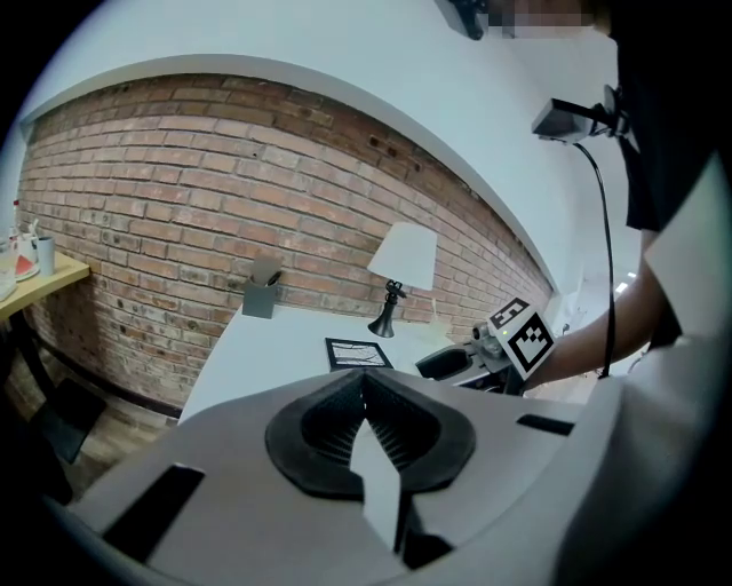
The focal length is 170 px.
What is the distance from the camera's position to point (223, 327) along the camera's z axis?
1.584 ft

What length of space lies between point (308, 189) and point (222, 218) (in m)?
0.270

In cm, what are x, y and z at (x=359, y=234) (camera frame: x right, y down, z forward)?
(-2.0, -19.2, 57.3)

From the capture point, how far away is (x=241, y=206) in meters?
0.411

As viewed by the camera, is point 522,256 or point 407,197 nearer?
point 407,197

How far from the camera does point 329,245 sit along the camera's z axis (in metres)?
0.548

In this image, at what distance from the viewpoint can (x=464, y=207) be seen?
2.356ft

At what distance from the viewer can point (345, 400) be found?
85 millimetres

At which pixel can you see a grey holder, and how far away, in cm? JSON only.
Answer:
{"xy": [262, 298], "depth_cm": 41.7}

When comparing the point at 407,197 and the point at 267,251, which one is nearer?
the point at 267,251

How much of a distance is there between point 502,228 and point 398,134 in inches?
33.55

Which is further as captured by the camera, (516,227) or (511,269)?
(511,269)

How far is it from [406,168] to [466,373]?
2.206 feet

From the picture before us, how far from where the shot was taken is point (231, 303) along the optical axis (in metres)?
0.475

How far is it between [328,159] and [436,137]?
35.3 cm

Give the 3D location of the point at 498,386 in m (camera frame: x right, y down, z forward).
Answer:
(0.163, 0.118, 0.165)

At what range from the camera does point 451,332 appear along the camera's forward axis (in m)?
0.951

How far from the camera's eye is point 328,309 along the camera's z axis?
0.612m
